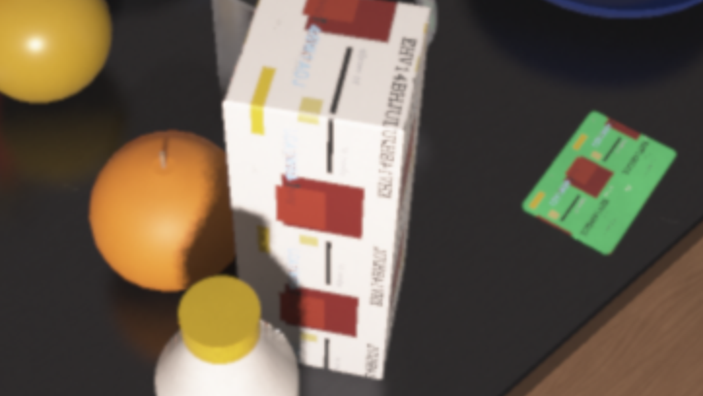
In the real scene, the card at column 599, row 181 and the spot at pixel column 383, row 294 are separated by 195mm, point to point.
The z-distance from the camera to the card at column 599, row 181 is 692mm.
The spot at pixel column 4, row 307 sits 635mm from the camera.
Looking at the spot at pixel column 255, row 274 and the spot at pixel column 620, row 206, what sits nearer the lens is the spot at pixel column 255, row 274.
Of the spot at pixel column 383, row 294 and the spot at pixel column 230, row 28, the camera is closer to the spot at pixel column 383, row 294.
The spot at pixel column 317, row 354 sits 610mm from the camera.
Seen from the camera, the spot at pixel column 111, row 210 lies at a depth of 595mm.
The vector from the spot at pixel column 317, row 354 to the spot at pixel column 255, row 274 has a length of 70mm.
